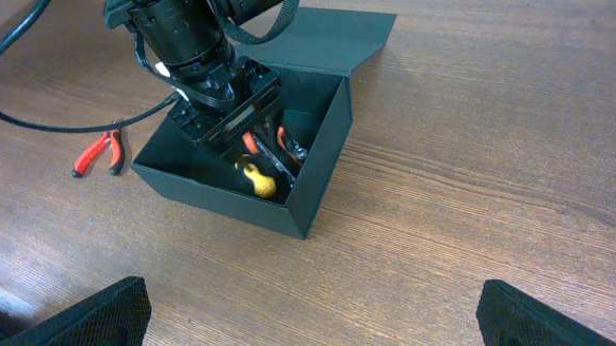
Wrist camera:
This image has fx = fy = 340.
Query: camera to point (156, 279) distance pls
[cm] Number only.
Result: 39.2
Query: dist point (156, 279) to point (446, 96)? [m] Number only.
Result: 0.431
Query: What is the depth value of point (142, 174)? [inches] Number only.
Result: 15.7
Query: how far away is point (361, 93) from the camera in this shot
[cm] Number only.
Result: 49.3
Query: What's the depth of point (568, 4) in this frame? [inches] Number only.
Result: 20.4
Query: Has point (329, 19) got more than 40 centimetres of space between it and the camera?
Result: Yes
